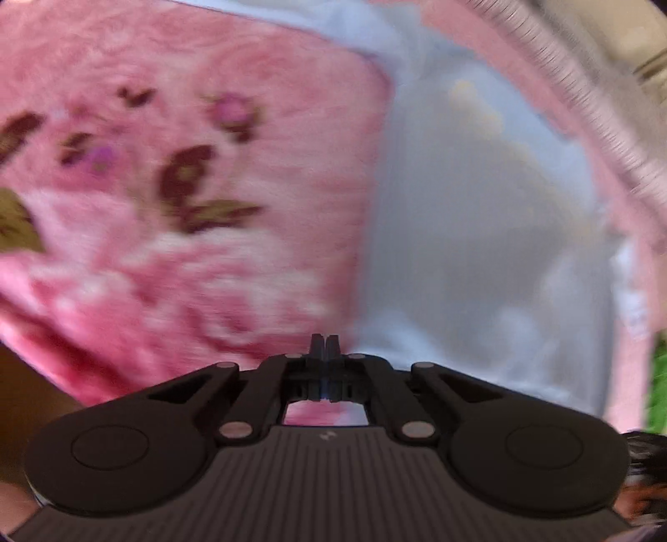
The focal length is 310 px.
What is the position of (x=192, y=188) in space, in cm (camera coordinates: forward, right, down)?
(15.4, -7.4, -4.2)

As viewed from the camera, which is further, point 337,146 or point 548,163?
point 548,163

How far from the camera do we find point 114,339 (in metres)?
0.125

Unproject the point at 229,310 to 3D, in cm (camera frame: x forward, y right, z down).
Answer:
(14.7, -4.9, 2.1)

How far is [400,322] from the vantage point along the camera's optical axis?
18.2 centimetres

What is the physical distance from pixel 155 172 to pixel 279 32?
0.576 ft

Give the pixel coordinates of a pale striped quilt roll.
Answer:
(582,104)

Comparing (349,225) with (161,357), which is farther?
(349,225)

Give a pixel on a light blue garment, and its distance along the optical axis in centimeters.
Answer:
(480, 234), 22.9 centimeters

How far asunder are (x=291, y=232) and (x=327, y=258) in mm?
25

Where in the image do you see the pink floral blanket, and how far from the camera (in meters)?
(186, 250), 0.146 meters

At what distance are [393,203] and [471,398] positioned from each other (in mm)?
152

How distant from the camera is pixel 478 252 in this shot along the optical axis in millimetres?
222

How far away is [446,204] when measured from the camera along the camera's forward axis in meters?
0.222

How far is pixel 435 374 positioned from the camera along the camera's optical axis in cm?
8.7

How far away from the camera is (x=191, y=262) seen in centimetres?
14.5

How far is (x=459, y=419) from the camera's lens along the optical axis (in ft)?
0.203

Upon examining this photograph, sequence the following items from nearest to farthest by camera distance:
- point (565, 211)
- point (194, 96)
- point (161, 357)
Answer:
point (161, 357) → point (194, 96) → point (565, 211)

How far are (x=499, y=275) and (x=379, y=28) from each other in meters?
0.291

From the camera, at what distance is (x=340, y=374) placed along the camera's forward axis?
0.102 m
